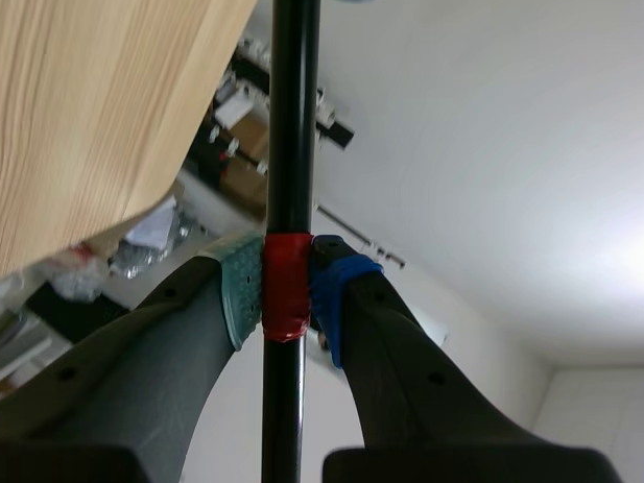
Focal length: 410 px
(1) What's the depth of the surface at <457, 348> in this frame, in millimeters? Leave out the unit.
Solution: 2455
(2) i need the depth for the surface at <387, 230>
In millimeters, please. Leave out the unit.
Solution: 2383
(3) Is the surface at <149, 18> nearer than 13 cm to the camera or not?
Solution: No.
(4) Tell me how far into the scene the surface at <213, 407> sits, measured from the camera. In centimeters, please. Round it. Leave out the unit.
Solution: 225
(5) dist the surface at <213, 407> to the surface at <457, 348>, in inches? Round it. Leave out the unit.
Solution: 57
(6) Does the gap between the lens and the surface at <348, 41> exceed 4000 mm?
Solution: No.
